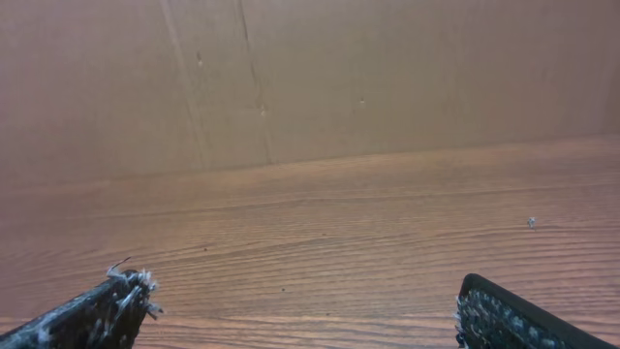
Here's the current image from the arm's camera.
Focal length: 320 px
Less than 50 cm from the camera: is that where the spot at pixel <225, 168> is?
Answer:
No
